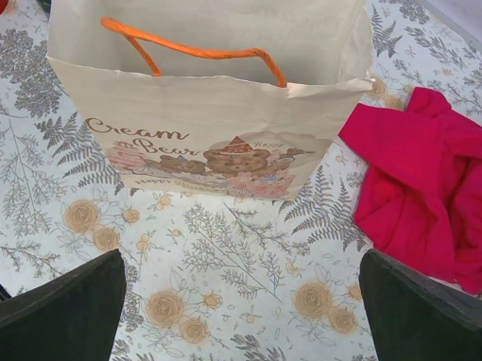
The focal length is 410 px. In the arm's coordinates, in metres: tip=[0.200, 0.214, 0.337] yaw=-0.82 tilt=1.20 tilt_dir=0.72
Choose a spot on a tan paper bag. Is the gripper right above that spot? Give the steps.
Tan paper bag: pixel (215, 129)
Where the gripper would land: (218, 317)
Error right in the image ~ -0.009 m
Error up in the image ~ 0.123 m
Image right, in the arm's axes = (cos(yaw), sin(yaw)) = (cos(-0.82), sin(-0.82)) = (0.682, -0.731)
Image up, in the arm's axes = (-sin(yaw), cos(yaw)) = (0.731, 0.682)
Move = error right * image right + error up * image up = -0.009 * (0.682, -0.731) + 0.123 * (0.731, 0.682) = (0.084, 0.090) m
New position = tip + move = (0.200, 0.214) + (0.084, 0.090) = (0.284, 0.304) m
Distance to move = sqrt(0.084**2 + 0.090**2) = 0.123 m
Lined up (within 0.02 m)? 0.123 >= 0.02, so no
